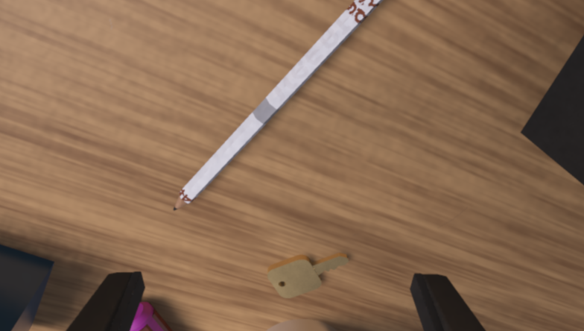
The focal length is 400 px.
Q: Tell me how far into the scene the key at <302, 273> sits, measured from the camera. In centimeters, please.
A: 21 centimeters
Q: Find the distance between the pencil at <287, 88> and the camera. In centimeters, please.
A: 15 centimeters
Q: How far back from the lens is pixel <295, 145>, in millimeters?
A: 173 millimeters
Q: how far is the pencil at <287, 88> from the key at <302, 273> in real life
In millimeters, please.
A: 104 millimeters
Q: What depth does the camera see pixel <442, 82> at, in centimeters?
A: 16 centimeters
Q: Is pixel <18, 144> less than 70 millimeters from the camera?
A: No
